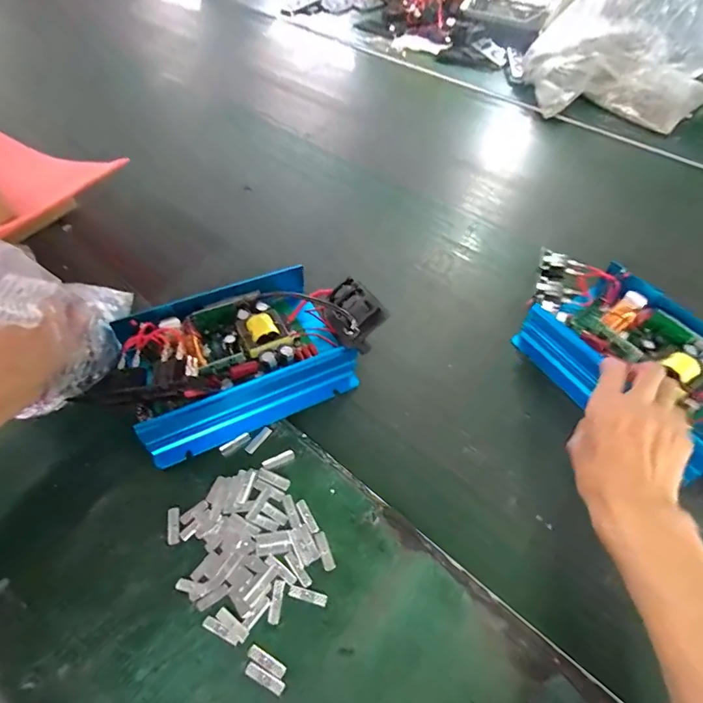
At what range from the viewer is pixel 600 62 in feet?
2.433

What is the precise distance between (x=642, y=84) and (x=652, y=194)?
357mm

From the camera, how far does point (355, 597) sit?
1.101ft

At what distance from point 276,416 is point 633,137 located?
83.9 centimetres

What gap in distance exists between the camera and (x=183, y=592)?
1.113ft

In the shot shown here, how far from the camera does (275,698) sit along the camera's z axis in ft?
0.984

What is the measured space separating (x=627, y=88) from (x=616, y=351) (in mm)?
603

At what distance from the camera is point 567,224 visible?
1195mm

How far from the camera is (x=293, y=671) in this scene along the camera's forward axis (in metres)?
0.309

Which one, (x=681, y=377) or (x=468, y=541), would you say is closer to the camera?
(x=681, y=377)

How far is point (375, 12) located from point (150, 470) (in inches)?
47.64

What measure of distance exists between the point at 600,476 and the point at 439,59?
976 millimetres

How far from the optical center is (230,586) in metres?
0.340

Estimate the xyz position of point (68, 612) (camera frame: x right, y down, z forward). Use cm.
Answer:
(-22.4, 20.7, 33.1)

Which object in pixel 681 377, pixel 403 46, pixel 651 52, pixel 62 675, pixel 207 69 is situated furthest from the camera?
pixel 207 69

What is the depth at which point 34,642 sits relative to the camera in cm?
31.8

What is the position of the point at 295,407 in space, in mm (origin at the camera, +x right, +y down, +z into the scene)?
(-59, 59, 445)

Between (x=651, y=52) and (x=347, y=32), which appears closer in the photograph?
(x=651, y=52)

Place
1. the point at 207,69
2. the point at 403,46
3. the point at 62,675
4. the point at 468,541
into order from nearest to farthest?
the point at 62,675 → the point at 468,541 → the point at 403,46 → the point at 207,69

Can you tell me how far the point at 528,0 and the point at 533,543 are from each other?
1.119m

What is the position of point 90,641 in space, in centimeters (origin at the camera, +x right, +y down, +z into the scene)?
(-19.9, 22.2, 32.0)

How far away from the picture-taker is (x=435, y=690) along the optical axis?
302 millimetres

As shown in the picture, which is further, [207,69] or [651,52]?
[207,69]
